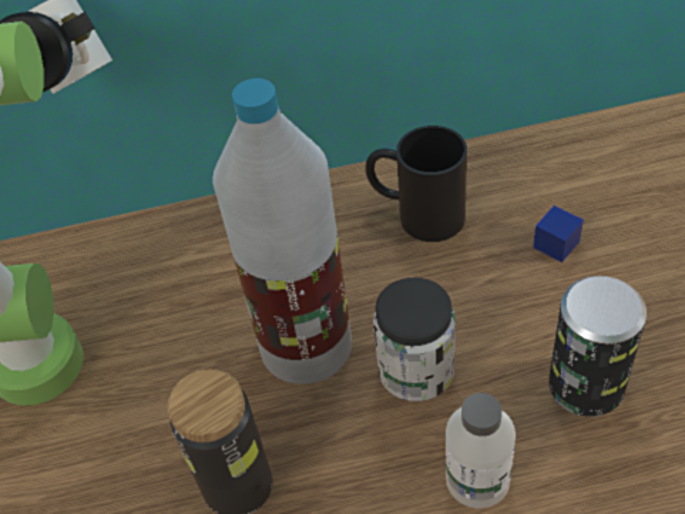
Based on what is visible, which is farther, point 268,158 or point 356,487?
point 356,487

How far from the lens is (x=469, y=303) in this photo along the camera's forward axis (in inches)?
35.25

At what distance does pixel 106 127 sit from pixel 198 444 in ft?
2.252

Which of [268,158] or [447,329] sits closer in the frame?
[268,158]

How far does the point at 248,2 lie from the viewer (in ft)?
3.781

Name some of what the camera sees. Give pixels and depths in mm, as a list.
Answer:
- bottle (284, 238): 696 mm
- jar (221, 442): 678 mm
- can (595, 345): 720 mm

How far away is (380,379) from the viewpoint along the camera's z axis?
84.0cm

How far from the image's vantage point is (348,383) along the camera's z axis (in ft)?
2.788

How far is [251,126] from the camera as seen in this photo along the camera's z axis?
0.647m

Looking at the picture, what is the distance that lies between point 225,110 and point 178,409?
673 mm

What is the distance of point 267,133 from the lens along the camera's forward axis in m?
0.652

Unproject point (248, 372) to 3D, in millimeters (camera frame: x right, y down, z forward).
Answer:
(-88, 108, 867)

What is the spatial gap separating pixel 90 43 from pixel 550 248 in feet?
1.840

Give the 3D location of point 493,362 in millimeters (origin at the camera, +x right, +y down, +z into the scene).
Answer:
(139, 97, 851)

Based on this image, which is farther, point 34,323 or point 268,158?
point 34,323

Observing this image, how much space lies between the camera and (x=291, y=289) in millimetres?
744

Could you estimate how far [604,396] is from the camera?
77.7 centimetres

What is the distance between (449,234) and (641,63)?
0.604 m
